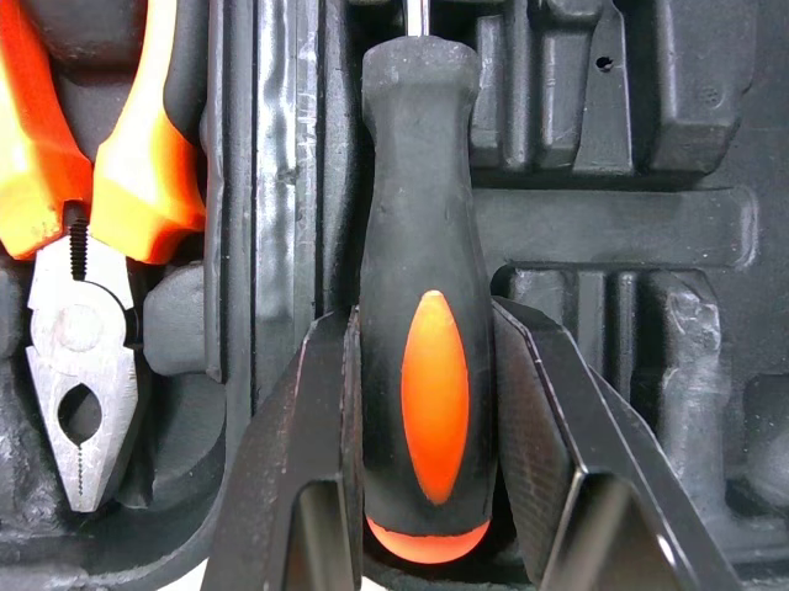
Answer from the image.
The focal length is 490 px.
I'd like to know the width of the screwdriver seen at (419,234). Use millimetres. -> 22
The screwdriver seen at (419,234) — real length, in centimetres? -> 9.1
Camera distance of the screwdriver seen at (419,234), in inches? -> 3.2
